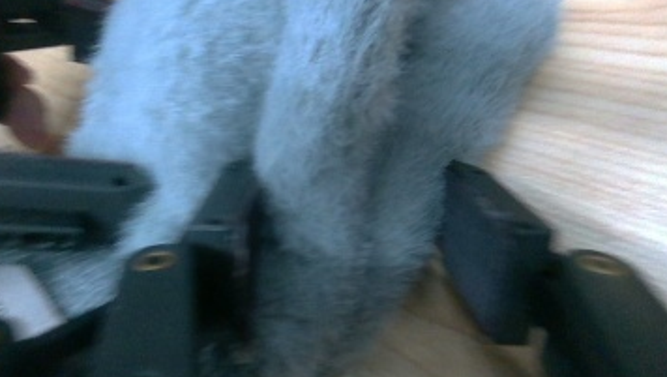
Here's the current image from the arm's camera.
<question>How far are the towel near <326, 107> and the surface at <90, 49> from each other (mm)?</question>
<answer>~114 mm</answer>
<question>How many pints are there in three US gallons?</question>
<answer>24 pints</answer>
<question>distance from camera to the surface at <549, 291> (mm)?</question>
<answer>About 69 mm from the camera.</answer>
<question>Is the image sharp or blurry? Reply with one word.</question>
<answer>Blurry</answer>
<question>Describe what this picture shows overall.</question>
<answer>A fuzzy, bluish-grey piece of soft material lies on a light wood-grain surface. Black gripper parts reach in from the bottom of the view, with the material between the two jaws. Another dark object is visible at the left edge.</answer>
